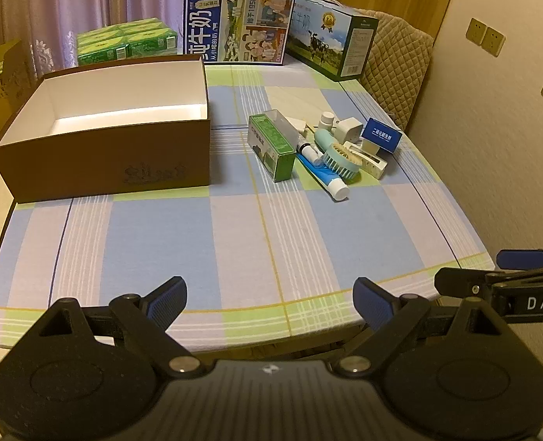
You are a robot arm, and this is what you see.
measured distance point <129, 332> to point <139, 38> (cm) = 75.5
point <139, 38> z distance from camera (cm) = 56.9
point <129, 332> z distance from camera (cm) = 7.0
